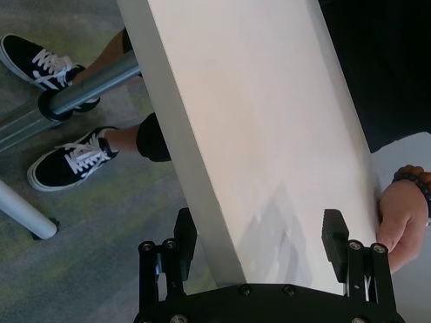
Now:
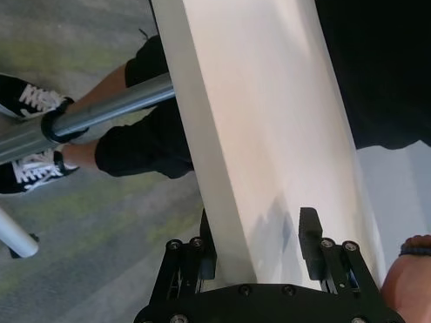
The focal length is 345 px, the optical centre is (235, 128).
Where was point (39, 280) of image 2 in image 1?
[84, 267]
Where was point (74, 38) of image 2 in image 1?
[90, 28]
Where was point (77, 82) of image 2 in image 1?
hidden
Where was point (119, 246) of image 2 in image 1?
[155, 230]
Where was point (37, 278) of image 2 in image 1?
[82, 265]
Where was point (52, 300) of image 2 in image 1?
[98, 285]
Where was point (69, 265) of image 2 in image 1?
[110, 250]
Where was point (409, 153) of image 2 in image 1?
out of view
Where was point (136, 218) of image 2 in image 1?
[168, 201]
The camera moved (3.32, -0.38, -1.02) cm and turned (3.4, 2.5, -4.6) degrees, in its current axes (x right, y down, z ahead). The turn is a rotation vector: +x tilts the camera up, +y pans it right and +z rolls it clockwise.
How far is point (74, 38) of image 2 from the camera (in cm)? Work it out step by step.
Match in image 1: (90, 28)
Lens distortion: small
With the camera's turn undone = (90, 28) rotated by (-3.4, -2.5, 4.6) degrees = (82, 36)
Shift in x = 82 − 74 = 8 px, too small to triangulate
Depth by eye ≈ 113.0 cm
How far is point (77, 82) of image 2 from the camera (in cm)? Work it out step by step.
Match in image 1: hidden, so can't triangulate
Depth by eye ≈ 110.0 cm
